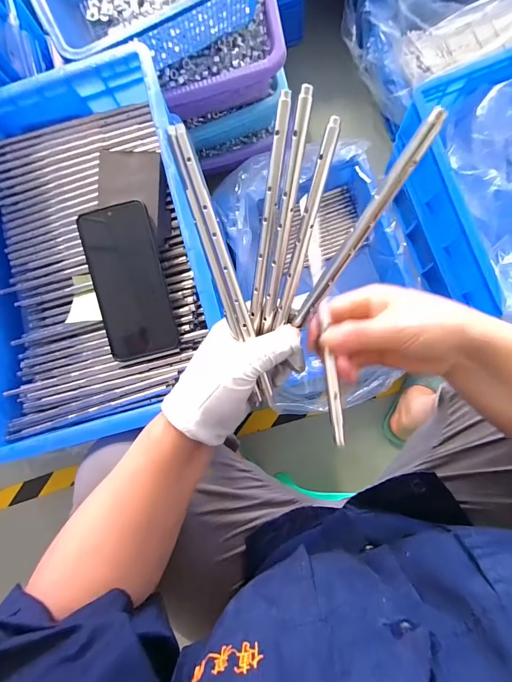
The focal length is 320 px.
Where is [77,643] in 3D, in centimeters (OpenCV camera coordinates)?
(-11.0, 18.7, 19.9)

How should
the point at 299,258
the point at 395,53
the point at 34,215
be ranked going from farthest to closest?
the point at 395,53 → the point at 34,215 → the point at 299,258

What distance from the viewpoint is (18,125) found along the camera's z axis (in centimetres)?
40.9

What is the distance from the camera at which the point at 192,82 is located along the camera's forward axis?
20.22 inches

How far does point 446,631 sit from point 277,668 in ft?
0.308

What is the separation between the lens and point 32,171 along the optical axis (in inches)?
15.99

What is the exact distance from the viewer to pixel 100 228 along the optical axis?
0.344 m

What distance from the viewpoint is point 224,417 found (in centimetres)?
23.7

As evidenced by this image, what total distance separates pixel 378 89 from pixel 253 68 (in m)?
0.343

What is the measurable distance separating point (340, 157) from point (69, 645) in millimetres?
765

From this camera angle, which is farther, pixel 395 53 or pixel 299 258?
pixel 395 53

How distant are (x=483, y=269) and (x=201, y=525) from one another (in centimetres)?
53.9

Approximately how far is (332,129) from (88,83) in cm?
34.7

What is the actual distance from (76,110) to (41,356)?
30.8 centimetres

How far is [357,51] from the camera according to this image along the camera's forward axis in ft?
2.317

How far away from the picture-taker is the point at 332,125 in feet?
0.646

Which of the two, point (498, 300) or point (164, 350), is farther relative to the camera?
point (498, 300)

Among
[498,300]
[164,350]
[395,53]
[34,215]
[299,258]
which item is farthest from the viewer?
[395,53]

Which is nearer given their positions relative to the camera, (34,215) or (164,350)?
(164,350)

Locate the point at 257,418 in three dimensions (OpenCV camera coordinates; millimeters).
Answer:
(3, 174, 718)

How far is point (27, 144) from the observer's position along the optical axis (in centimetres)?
40.6

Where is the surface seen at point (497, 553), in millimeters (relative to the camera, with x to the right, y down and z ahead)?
(144, 127, 192)

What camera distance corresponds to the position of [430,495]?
0.335 metres
